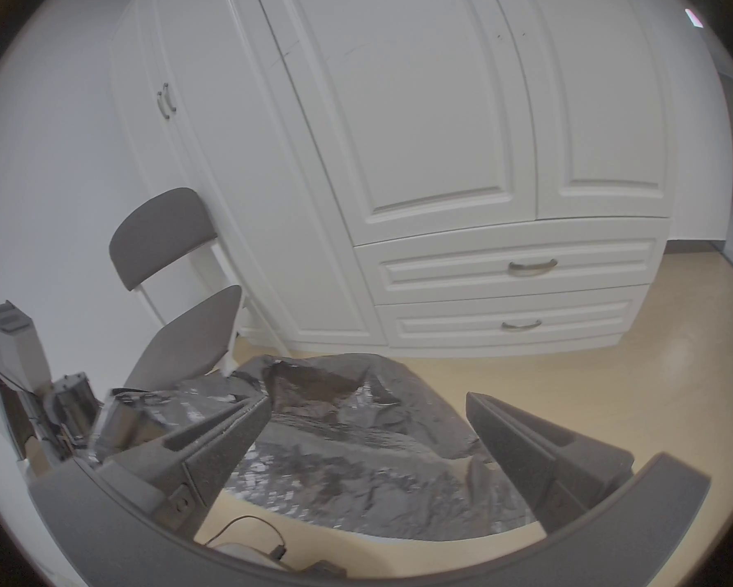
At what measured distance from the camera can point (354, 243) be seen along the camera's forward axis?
0.491 meters

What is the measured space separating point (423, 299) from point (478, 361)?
30.8 cm

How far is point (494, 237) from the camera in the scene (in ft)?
1.267

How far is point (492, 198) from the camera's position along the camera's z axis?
1.128ft

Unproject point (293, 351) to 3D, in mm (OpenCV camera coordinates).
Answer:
(-331, 263, 917)

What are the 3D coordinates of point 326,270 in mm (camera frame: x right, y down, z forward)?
(-107, -62, 567)

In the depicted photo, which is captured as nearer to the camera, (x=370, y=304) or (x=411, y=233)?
(x=411, y=233)

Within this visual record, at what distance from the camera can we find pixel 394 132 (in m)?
0.321

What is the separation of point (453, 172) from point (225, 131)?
1.746 feet

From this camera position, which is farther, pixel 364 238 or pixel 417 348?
pixel 417 348

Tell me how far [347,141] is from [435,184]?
0.608ft

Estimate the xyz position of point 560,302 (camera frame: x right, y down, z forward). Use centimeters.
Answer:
(48.5, 2.3, 41.9)

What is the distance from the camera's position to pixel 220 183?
18.60 inches

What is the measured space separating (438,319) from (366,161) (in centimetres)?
42.9

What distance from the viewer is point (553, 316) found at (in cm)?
44.7

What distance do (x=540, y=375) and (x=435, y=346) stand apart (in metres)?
0.341

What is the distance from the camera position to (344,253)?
1.689 ft

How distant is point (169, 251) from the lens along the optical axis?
0.488 m

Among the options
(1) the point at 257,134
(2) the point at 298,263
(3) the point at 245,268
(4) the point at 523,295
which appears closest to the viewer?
(1) the point at 257,134

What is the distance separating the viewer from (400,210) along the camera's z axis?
16.35 inches

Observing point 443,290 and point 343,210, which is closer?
point 343,210

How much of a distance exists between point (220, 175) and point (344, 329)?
0.601 meters

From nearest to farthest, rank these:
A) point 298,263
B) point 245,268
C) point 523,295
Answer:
1. point 523,295
2. point 298,263
3. point 245,268
